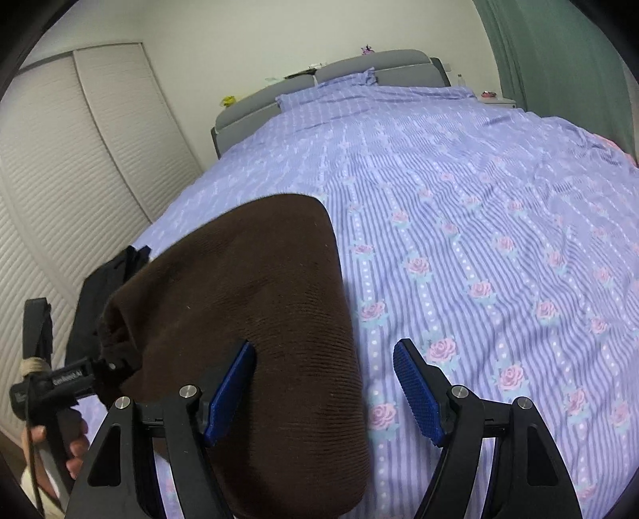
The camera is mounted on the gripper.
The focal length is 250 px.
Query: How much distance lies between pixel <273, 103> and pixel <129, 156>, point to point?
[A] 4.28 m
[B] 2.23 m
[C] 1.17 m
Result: C
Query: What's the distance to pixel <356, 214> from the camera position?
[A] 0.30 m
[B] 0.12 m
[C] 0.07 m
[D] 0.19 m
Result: A
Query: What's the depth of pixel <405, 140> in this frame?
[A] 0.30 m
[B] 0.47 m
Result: B
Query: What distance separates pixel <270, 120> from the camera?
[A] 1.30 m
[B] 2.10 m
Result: A
